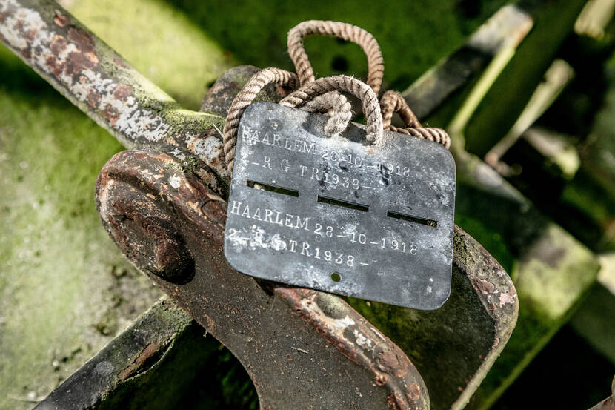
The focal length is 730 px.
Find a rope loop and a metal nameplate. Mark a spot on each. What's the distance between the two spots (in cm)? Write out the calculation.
Rope loop: at (329, 91), depth: about 17.7 cm
Metal nameplate: at (340, 209), depth: about 16.9 cm
Gap across the image: about 2.9 cm
Depth gap = 17.7 - 16.9 = 0.8 cm
Total distance = sqrt(gap across the image^2 + depth gap^2) = sqrt(2.9^2 + 0.8^2) = 3.0 cm
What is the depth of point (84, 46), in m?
0.22
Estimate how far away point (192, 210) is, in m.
0.17
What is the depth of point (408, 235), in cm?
17.1
